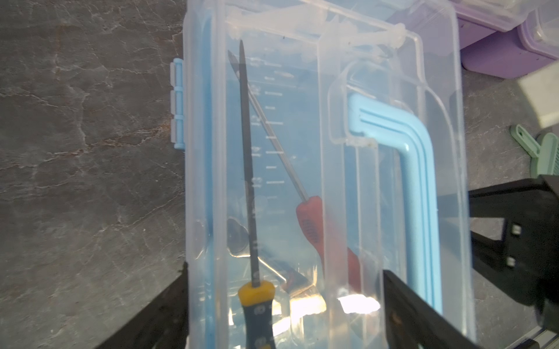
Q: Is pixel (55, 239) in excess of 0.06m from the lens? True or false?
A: true
